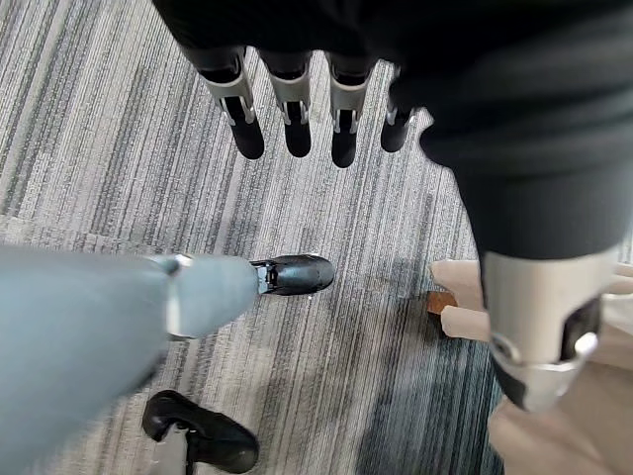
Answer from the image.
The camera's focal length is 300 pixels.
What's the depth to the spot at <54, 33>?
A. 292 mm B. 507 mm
B.
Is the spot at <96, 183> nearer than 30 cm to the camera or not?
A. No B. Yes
A.
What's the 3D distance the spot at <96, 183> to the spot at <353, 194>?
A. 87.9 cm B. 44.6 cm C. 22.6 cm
B.
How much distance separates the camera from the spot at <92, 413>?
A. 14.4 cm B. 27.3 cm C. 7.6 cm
A.
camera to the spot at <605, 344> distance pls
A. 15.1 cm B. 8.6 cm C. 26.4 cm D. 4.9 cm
C.
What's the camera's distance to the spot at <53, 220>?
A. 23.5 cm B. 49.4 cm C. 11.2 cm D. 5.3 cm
B.
